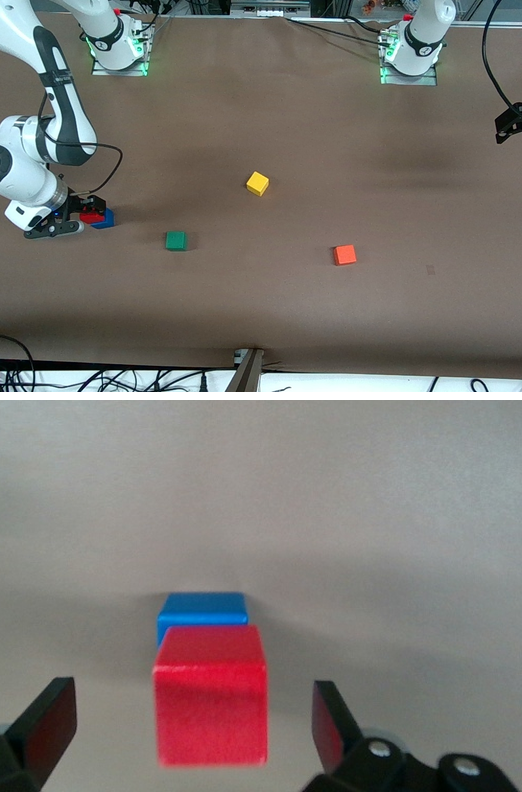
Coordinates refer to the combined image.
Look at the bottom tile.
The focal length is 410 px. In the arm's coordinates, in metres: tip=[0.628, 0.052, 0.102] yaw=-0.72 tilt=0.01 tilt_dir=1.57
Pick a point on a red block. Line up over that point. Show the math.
Red block: at (211, 709)
Going straight down, the gripper lands at: (199, 681)
Gap right in the image: about 0.005 m
Gap up in the image: about -0.013 m
Image right, in the arm's axes = (cos(yaw), sin(yaw)) = (cos(-0.72), sin(-0.72)) = (0.752, -0.659)
Image up, in the arm's axes = (-sin(yaw), cos(yaw)) = (0.659, 0.752)
Move = gap right * image right + gap up * image up = 0.005 * (0.752, -0.659) + (-0.013) * (0.659, 0.752) = (-0.005, -0.013) m
Target = tip + move = (0.628, 0.052) + (-0.005, -0.013) = (0.623, 0.039) m
Length of the move = sqrt((-0.005)^2 + (-0.013)^2) = 0.014 m
Lined up already (within 0.02 m)? 0.014 < 0.02, so yes
